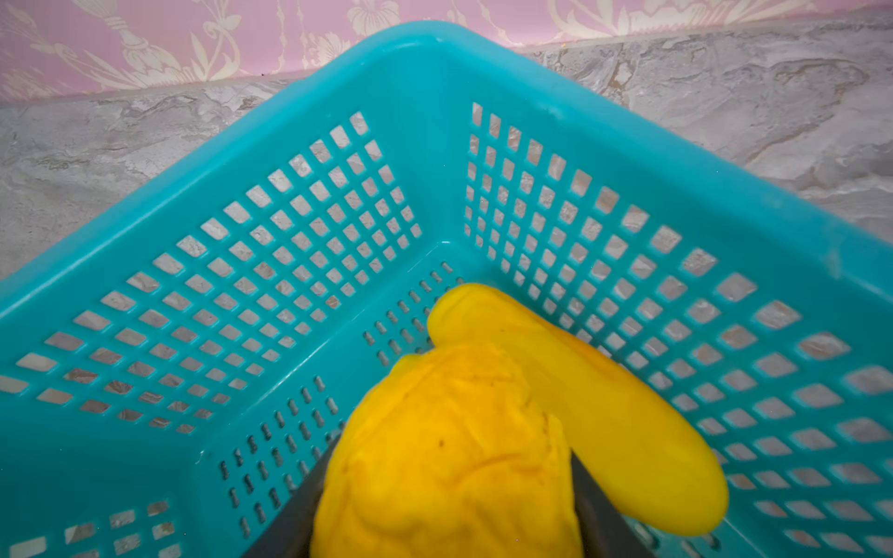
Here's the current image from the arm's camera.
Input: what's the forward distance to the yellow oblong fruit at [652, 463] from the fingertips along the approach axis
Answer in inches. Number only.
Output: 0.3
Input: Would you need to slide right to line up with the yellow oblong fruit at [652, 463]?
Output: Yes
